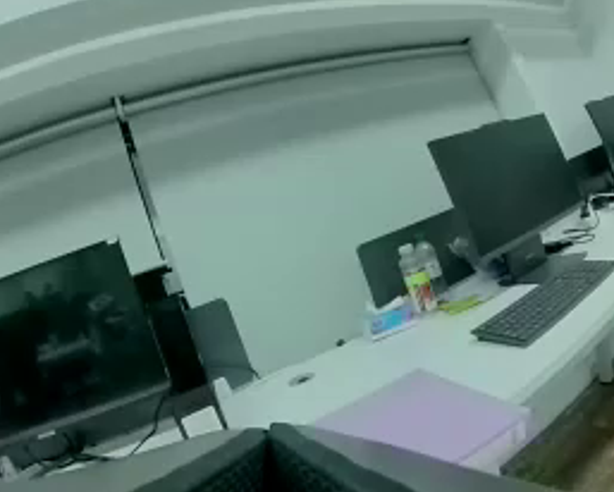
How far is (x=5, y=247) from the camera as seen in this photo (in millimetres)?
965

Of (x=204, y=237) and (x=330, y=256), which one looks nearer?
(x=204, y=237)

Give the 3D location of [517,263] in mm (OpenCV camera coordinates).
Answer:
(590, 50, 946)

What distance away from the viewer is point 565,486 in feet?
3.12

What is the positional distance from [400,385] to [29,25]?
4.479 ft

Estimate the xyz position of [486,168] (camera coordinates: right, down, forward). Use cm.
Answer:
(46.5, -19.9, 88.2)

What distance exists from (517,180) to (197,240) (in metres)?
0.99

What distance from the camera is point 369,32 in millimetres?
1347

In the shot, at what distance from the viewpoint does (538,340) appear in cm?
57.9

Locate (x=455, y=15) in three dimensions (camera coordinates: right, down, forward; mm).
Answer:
(701, -1060, 1459)

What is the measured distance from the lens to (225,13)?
3.693 feet

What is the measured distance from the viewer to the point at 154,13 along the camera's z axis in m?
1.03

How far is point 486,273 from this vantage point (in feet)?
3.52

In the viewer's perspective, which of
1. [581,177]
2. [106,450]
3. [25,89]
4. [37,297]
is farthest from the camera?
[581,177]

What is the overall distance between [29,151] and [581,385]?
7.884 ft

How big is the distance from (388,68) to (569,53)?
1.26m

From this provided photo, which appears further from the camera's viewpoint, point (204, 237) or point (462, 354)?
point (204, 237)

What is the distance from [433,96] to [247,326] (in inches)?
52.11

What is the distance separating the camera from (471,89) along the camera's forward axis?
169.2 cm

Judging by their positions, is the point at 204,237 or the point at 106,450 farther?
the point at 204,237

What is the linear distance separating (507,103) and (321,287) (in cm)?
135.6

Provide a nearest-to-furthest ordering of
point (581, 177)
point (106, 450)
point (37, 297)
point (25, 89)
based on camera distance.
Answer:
point (37, 297) < point (106, 450) < point (25, 89) < point (581, 177)

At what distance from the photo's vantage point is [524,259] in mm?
957
